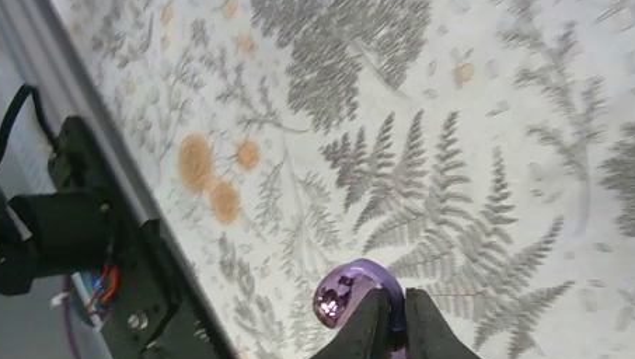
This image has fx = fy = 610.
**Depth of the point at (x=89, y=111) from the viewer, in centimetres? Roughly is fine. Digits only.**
53

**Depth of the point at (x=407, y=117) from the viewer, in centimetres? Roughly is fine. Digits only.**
31

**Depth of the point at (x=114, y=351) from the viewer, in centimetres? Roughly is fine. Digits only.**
51

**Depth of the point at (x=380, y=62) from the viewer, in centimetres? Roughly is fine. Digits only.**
32

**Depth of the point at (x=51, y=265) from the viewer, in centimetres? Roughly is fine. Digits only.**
46

